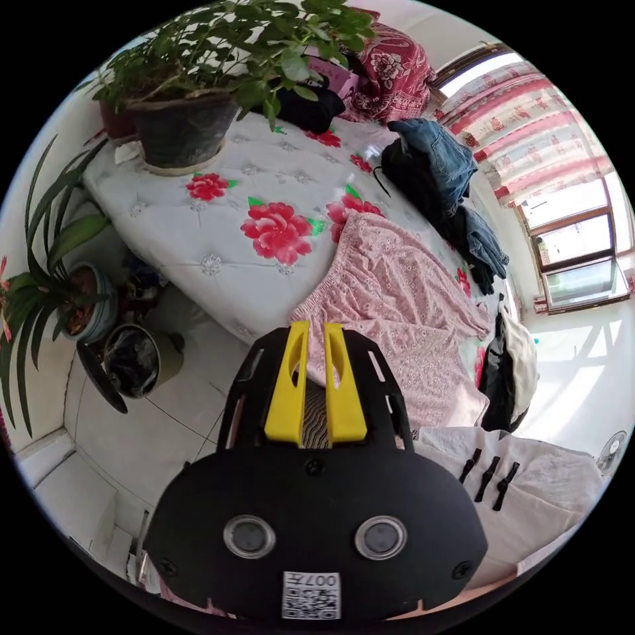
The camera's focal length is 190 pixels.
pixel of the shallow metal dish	Not visible.
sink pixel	Not visible.
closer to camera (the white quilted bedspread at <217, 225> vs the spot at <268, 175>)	The white quilted bedspread at <217, 225>.
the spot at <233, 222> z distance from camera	25.4 cm.
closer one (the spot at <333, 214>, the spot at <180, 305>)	The spot at <333, 214>.
